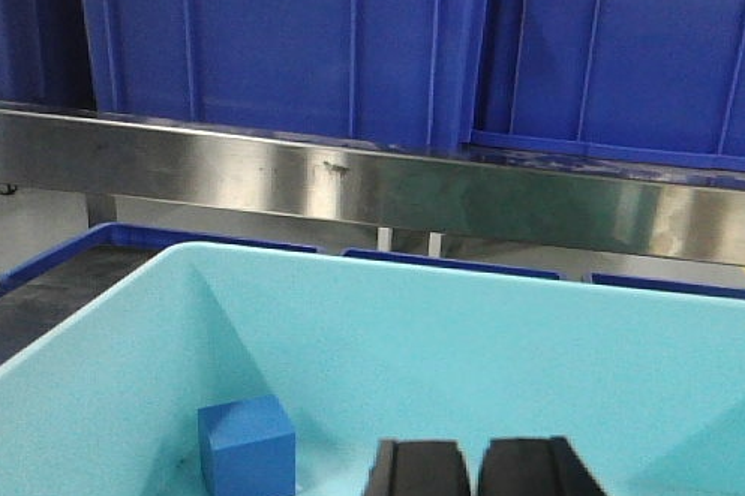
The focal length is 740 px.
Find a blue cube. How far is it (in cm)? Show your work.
Position in the image: (246, 438)
Opposite edges: (202, 463), (294, 444)
Apparent size = √((294 - 202)² + (463 - 444)²) = 94 px
Actual size ≈ 3.9 cm
Distance = focal length · actual size / apparent size = 740 · 3.9 / 94 = 30.7 cm
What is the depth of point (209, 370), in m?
0.358
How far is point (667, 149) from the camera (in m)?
0.726
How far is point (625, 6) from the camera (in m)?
0.696
